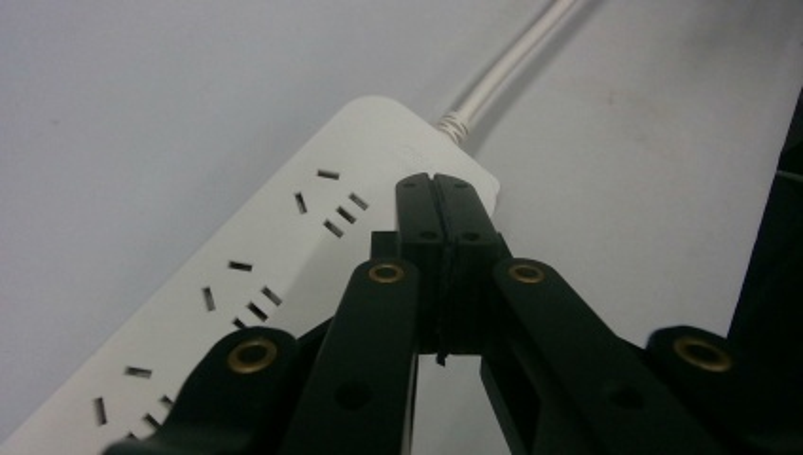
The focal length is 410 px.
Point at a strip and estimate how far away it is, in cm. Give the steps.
Location: (285, 247)
Edge pixels: (51, 395), (449, 139)
Apparent size = √((449 − 51)² + (395 − 139)²) = 473 px
True size ≈ 14.8 cm
Distance = focal length × true size / apparent size = 410 × 14.8 / 473 = 12.8 cm
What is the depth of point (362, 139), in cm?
14.9
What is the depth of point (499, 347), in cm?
7.7
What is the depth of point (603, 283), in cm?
17.4
